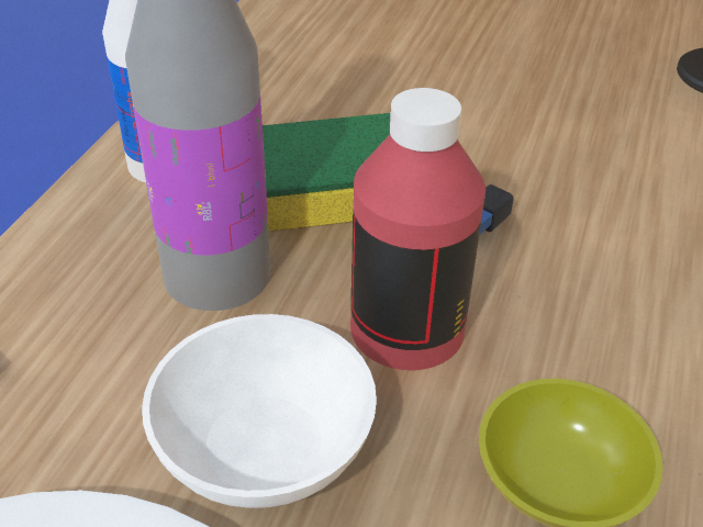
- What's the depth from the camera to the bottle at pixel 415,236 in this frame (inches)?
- ~15.3 in.
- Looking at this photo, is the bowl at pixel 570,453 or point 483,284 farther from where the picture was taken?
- Point 483,284.
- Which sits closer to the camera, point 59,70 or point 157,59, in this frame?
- Point 157,59.
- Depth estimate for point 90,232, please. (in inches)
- ~20.6 in.
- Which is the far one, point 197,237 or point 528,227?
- Point 528,227.
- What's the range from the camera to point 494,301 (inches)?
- ~19.1 in.
